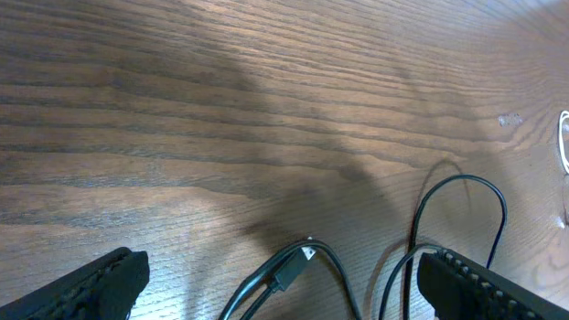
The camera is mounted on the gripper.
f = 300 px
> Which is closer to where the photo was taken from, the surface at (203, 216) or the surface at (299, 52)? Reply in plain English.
The surface at (203, 216).
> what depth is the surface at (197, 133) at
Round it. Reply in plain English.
About 17 cm from the camera.
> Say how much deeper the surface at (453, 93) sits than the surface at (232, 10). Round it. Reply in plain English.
Approximately 15 cm.
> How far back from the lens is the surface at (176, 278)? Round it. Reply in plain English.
Depth: 16 cm.
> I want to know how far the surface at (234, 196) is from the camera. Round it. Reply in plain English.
Estimated at 18 cm.
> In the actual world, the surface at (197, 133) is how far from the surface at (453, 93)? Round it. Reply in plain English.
I get 31 cm.
